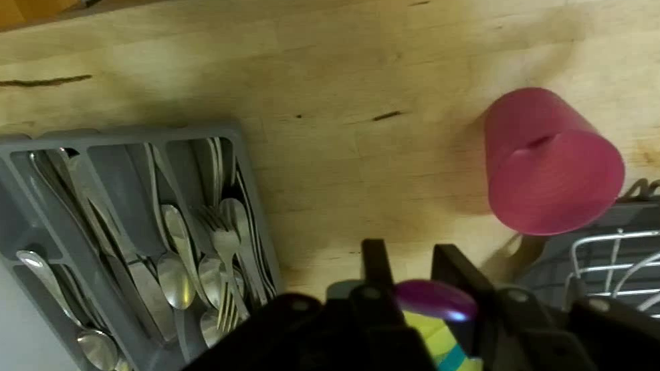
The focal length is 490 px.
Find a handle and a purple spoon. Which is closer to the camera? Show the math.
Handle: at (29, 257), depth ≈ 43.5 cm
Purple spoon: at (427, 297), depth ≈ 14.1 cm
Comparison: 14.1 < 43.5
Answer: purple spoon
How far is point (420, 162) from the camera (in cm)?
39.0
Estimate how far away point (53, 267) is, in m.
0.453
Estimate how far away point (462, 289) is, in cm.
14.1
